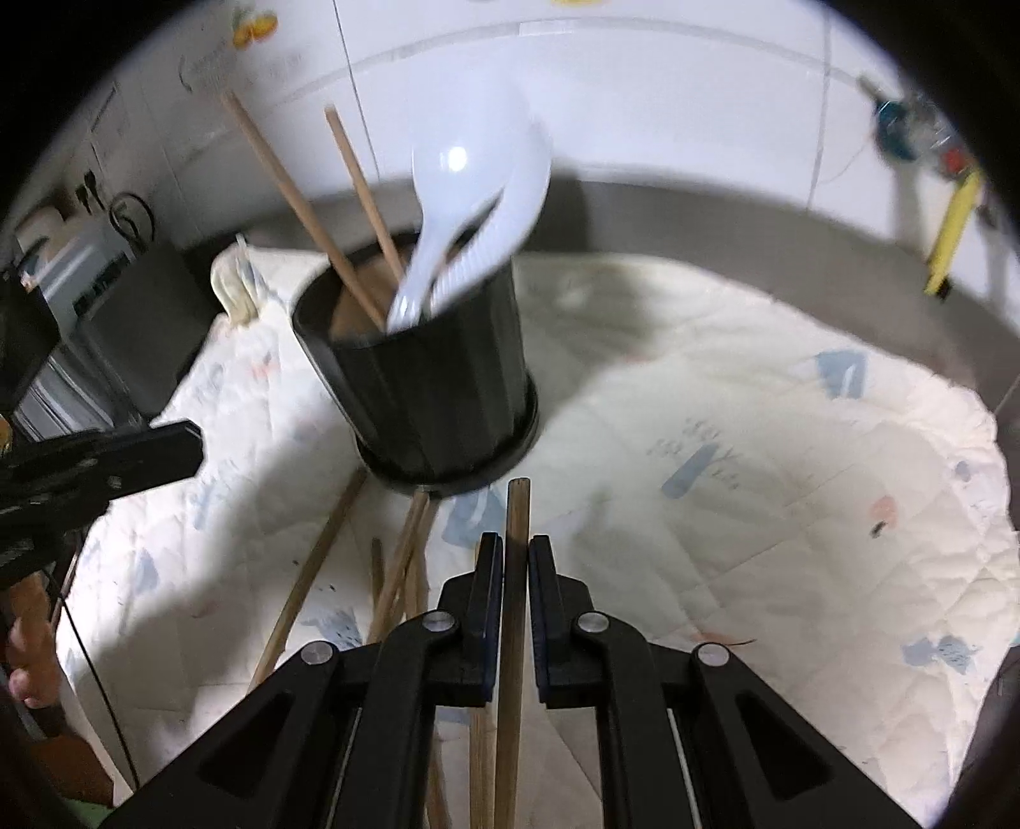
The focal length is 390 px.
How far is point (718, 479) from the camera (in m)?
0.193
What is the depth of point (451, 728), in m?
0.138
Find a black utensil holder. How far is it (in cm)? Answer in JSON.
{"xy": [440, 401], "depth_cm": 15.9}
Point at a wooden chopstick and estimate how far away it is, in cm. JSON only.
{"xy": [518, 493], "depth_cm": 13.9}
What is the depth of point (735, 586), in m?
0.159
